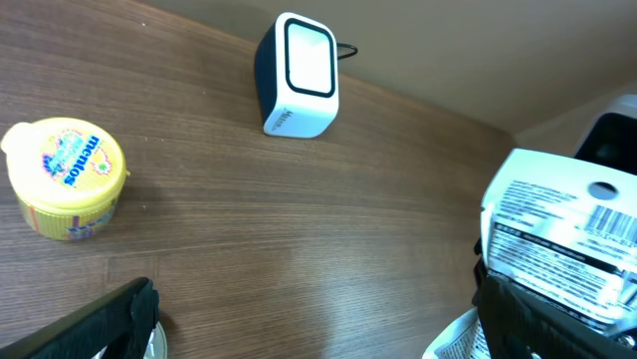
Operator: To tow the barcode closer to the centre of the photo, which side of it should the rope be tied to, right or left?
Robot: Left
Operator: With respect to the barcode, does a leftward slide of the gripper in the camera image move it away from it or toward it?
Robot: Away from it
